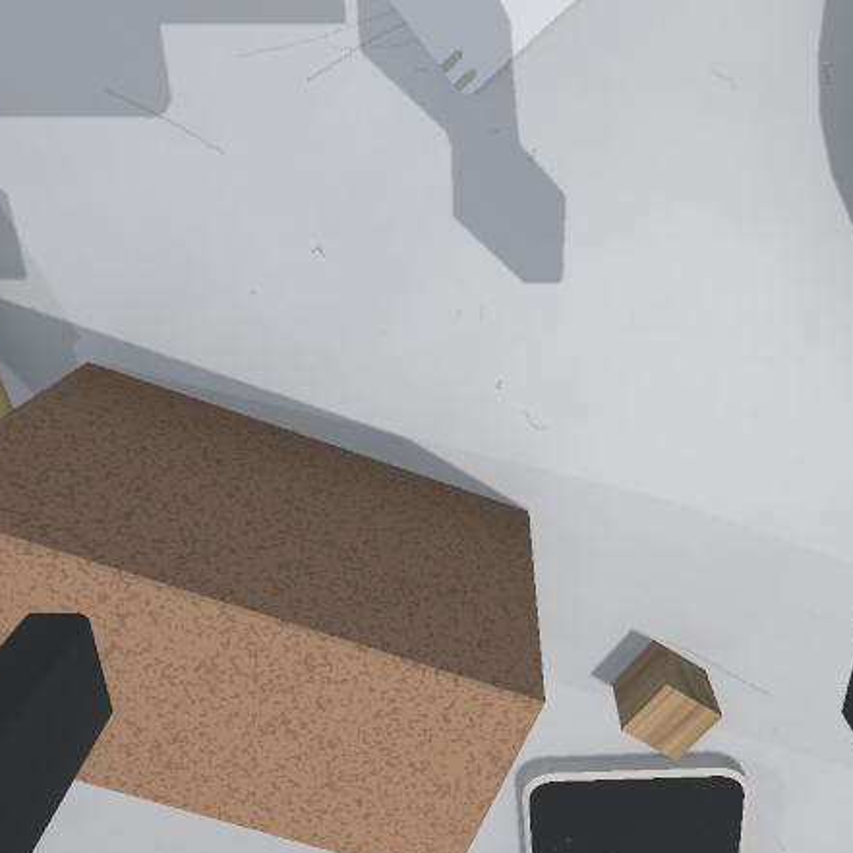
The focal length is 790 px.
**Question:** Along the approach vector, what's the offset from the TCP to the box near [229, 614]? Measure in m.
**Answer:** 0.033

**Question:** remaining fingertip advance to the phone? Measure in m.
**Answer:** 0.102

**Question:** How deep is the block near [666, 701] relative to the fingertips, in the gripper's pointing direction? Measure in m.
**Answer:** 0.090

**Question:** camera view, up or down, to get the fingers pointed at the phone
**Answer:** down

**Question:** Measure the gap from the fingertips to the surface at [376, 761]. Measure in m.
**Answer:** 0.064

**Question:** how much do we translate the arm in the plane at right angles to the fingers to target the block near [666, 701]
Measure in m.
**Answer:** 0.056 right, 0.087 down

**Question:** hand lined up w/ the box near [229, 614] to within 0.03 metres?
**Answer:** No

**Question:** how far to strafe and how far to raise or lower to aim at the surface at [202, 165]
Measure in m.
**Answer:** 0.066 left, 0.055 up

